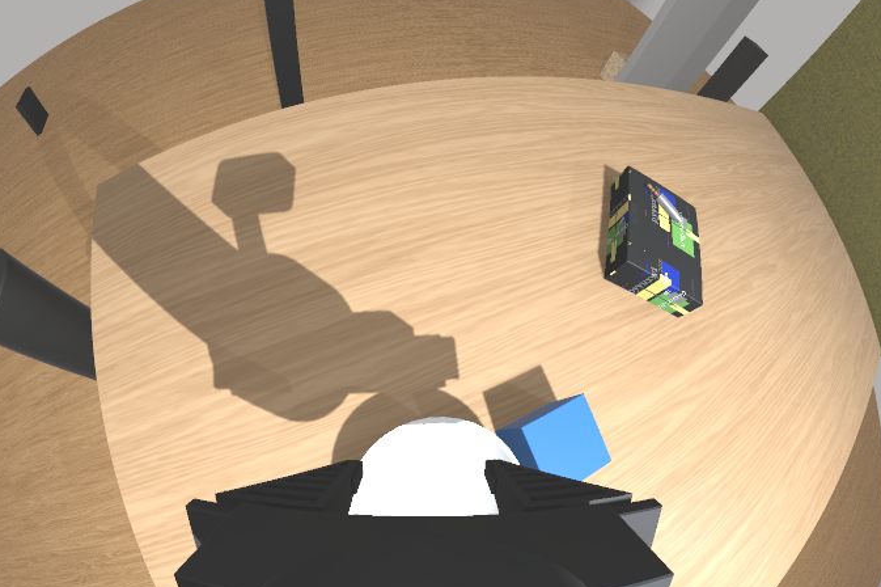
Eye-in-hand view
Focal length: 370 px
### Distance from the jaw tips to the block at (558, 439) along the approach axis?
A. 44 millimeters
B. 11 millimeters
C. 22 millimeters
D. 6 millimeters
A

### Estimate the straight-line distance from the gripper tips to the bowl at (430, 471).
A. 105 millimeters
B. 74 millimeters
B

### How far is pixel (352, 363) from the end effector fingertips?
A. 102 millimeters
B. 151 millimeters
A

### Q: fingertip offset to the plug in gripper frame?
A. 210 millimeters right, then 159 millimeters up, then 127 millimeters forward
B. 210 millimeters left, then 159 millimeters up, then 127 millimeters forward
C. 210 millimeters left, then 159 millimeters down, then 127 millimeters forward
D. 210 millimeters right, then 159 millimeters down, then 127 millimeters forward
A

